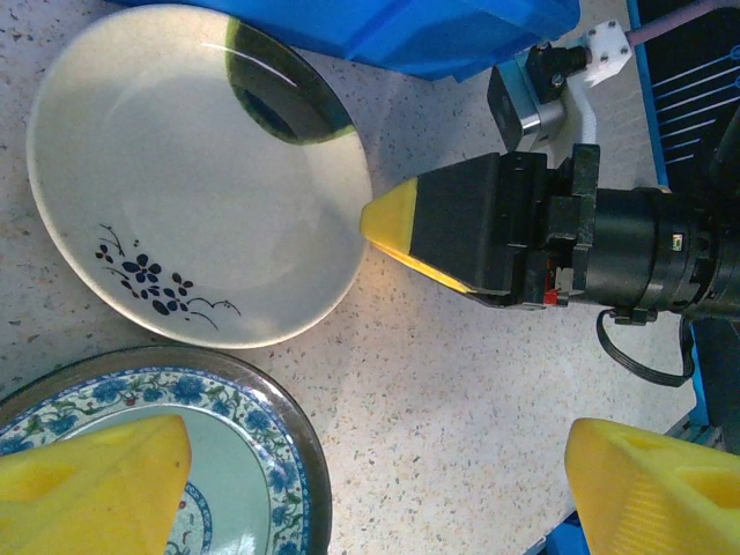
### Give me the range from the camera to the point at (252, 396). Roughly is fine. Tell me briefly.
In this image, the depth of the point at (252, 396) is roughly 20cm.

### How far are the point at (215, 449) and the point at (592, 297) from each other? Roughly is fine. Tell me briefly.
The estimated distance from the point at (592, 297) to the point at (215, 449) is 18cm.

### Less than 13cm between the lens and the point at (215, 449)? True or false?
false

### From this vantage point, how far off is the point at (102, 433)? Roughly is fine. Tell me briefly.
The depth of the point at (102, 433) is 8cm.

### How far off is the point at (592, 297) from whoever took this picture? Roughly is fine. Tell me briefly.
From where the picture was taken, the point at (592, 297) is about 21cm away.

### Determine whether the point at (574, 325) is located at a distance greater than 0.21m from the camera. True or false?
true

